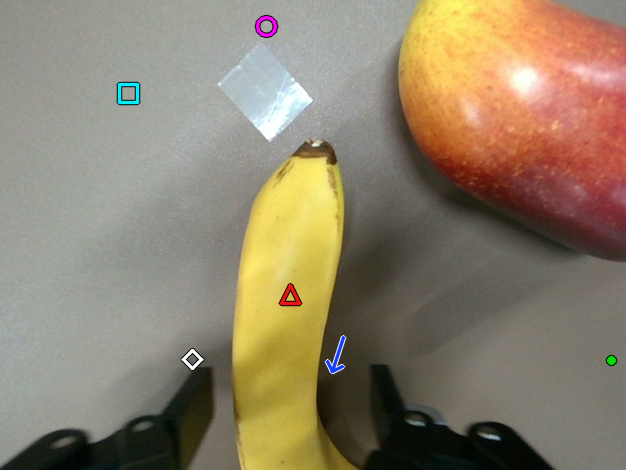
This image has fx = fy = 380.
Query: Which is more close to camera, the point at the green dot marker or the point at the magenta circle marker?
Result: the point at the magenta circle marker
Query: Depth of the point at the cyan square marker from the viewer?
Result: roughly 14.5 cm
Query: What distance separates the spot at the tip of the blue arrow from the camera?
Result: roughly 17.1 cm
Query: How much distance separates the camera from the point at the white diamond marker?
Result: roughly 16.6 cm
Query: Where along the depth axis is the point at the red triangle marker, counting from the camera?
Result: roughly 12.7 cm
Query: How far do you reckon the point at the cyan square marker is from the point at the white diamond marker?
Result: roughly 11.2 cm
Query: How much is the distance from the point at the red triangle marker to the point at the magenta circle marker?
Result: roughly 10.1 cm
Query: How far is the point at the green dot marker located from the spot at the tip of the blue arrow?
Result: roughly 13.5 cm
